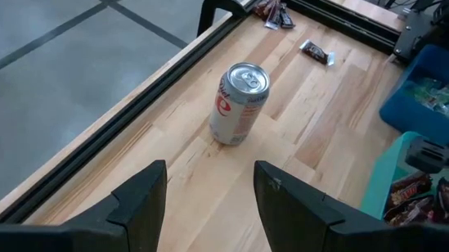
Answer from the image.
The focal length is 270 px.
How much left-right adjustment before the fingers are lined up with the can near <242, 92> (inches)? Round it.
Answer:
2 inches to the right
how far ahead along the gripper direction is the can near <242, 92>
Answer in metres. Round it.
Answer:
~0.22 metres
